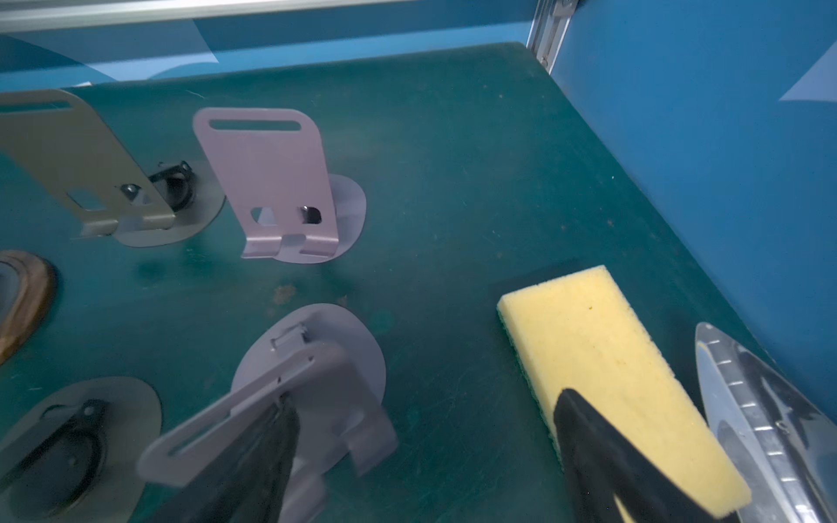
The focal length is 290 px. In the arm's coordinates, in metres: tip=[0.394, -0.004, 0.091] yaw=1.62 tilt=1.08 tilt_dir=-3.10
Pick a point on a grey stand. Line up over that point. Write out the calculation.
Grey stand: pixel (76, 151)
Going straight down, the gripper lands at: (416, 430)
Offset right in the image ≈ -0.191 m
Offset up in the image ≈ 0.123 m
Image right, in the arm's axes = (cos(yaw), sin(yaw)) = (cos(1.62), sin(1.62)) = (-0.049, 0.999)
Image up, in the arm's axes = (-sin(yaw), cos(yaw)) = (-0.999, -0.049)
Move = offset right × image right + offset up × image up = -0.191 × (-0.049, 0.999) + 0.123 × (-0.999, -0.049) = (-0.114, -0.197) m
Target = tip + move = (0.394, -0.004) + (-0.114, -0.197) = (0.280, -0.201) m
Length of the move = √((-0.114)² + (-0.197)²) = 0.228 m
Lined up before the move (within 0.02 m)? 0.228 ≥ 0.02, so no
